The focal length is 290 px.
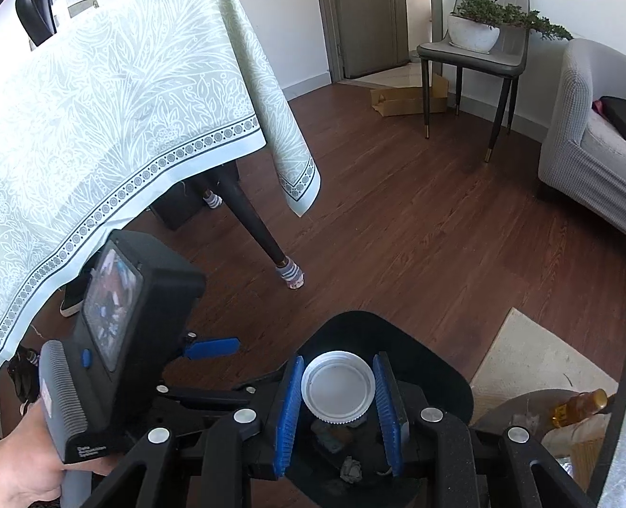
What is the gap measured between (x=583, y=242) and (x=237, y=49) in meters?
1.093

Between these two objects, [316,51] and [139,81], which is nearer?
[139,81]

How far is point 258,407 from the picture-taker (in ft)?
0.266

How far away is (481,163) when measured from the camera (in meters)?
1.005

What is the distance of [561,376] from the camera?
449 mm

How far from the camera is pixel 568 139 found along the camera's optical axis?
563 mm

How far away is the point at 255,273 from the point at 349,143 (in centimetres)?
75.2

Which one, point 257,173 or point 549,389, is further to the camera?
point 257,173

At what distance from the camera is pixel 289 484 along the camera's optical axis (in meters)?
0.450

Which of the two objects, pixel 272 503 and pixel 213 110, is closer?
pixel 213 110

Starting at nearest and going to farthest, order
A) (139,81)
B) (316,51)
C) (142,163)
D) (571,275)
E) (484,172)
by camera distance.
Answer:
(139,81) → (142,163) → (571,275) → (484,172) → (316,51)

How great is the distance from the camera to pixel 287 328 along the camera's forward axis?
0.693 metres

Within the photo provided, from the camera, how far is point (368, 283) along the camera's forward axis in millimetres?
732

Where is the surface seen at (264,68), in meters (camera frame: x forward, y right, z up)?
(0.332, -0.070, 0.251)

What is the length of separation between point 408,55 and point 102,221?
277.4 centimetres

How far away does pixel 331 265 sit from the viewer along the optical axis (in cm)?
79.1

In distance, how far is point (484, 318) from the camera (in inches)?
23.69

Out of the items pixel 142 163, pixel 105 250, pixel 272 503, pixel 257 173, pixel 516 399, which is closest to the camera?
pixel 105 250

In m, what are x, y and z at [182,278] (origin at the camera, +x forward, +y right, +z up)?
(0.114, -0.055, -0.009)

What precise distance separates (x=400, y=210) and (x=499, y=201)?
0.367m

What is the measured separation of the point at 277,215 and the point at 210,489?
0.954 meters

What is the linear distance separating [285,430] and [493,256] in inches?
32.30

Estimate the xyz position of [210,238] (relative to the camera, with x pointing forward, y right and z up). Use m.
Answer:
(0.968, -0.355, 0.059)
